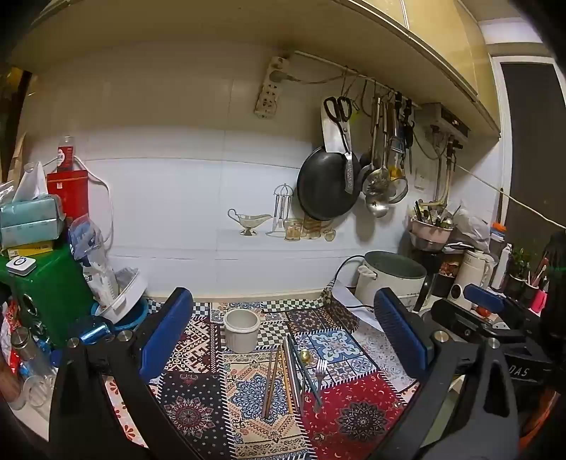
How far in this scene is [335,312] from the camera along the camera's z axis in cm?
68.4

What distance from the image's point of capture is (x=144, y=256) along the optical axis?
55.5 cm

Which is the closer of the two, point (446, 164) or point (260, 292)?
point (260, 292)

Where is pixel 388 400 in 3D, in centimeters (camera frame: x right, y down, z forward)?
(24.7, 40.2, 34.3)

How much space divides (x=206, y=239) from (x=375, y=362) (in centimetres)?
59.8

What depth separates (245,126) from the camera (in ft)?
1.81

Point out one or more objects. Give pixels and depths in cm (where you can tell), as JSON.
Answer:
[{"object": "tilted white tub", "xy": [124, 301], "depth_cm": 39.0}, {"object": "fork", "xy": [320, 368], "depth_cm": 45.8}, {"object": "green box", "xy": [46, 283]}, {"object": "gold spoon", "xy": [305, 356], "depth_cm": 49.4}, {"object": "black pan", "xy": [324, 184], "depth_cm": 59.6}, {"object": "patchwork mat", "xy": [357, 418]}]

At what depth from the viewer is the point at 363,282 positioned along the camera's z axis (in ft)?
2.31

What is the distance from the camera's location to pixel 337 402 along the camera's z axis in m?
0.35

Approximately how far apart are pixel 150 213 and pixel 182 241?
12.4cm

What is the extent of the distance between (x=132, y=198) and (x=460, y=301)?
1271 millimetres

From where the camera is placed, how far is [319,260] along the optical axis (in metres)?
0.76

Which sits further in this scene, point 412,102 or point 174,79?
point 412,102

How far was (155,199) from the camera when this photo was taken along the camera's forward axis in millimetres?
528

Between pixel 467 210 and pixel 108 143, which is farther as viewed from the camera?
pixel 467 210

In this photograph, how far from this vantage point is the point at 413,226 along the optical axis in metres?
0.78

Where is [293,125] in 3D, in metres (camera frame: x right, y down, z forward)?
(0.031, -0.305, 0.593)

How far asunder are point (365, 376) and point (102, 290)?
2.216 feet
